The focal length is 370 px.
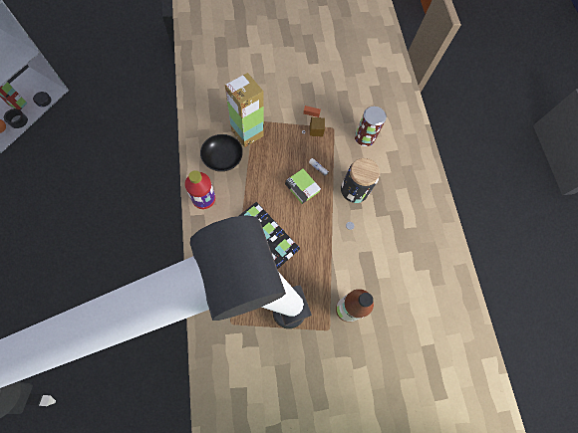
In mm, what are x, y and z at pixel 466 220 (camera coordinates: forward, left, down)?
(2074, -995, 23)

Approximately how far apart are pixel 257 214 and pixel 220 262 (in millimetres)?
758

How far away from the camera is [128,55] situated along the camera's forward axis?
2.317m

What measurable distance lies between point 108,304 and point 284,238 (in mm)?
706

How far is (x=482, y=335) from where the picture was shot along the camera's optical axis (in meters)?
0.980

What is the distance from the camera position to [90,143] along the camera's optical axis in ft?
6.858

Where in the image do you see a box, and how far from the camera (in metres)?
(302,186), 1.067 metres

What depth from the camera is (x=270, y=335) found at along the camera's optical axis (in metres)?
0.947

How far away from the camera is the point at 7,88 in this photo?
199.7 centimetres

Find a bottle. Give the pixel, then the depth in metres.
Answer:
[200,189], 0.952 metres

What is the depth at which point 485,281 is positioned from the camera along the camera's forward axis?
1.959 meters

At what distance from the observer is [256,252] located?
30.0 cm

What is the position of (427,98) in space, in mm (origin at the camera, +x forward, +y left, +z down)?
(2352, -874, -752)

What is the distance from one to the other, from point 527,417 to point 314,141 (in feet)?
5.523

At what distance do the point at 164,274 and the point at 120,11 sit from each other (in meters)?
2.712

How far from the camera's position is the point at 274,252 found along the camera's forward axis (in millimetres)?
1012

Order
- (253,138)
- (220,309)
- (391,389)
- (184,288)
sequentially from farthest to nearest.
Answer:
(253,138) > (391,389) > (184,288) > (220,309)

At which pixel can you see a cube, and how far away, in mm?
(317, 126), 1122 mm

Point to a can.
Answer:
(370, 125)

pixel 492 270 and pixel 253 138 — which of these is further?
pixel 492 270

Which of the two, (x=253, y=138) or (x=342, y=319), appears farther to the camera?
(x=253, y=138)
